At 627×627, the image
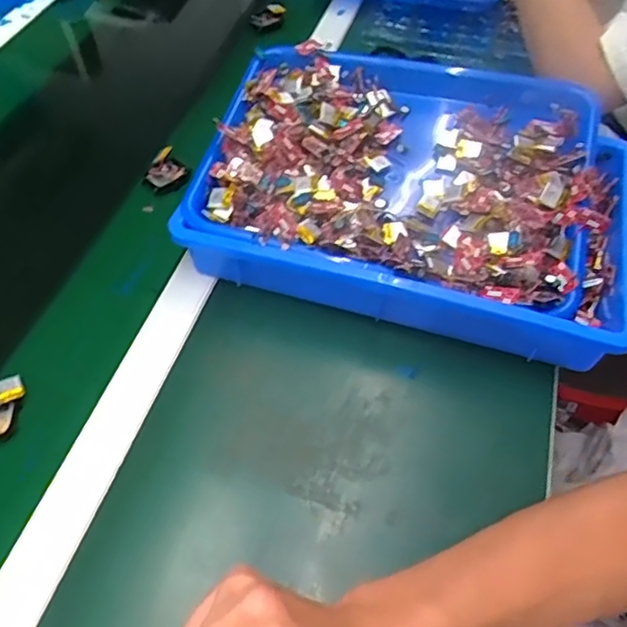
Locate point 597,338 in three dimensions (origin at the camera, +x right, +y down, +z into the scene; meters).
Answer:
(0.203, 0.018, 0.445)

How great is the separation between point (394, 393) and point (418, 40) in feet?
1.737

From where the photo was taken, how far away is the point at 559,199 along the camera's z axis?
50.5cm

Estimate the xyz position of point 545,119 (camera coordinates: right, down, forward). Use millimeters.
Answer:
(216, -181, 576)

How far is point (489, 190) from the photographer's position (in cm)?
53.2

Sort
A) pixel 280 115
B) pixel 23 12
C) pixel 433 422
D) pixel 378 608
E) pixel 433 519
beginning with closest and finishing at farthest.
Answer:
pixel 378 608 → pixel 433 519 → pixel 433 422 → pixel 280 115 → pixel 23 12

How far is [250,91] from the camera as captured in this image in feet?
1.884

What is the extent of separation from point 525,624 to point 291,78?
1.626 ft

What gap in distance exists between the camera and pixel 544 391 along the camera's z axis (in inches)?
19.17

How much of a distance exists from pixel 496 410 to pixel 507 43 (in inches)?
21.71

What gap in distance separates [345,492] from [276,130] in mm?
316

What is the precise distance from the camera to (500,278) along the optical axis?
0.472 m

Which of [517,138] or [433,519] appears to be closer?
[433,519]

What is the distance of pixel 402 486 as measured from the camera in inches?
17.23

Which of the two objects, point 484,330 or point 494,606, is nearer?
point 494,606

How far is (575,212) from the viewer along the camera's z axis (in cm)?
50.6

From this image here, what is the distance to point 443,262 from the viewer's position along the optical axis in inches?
20.28

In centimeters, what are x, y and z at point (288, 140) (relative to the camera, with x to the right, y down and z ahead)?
(-2.2, -15.5, 53.8)

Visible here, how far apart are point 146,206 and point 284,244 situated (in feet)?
0.662

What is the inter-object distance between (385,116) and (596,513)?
15.20 inches

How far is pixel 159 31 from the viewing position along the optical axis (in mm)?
1286

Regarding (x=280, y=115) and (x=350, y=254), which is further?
(x=280, y=115)

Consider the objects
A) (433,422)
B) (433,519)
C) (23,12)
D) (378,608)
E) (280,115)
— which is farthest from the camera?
(23,12)
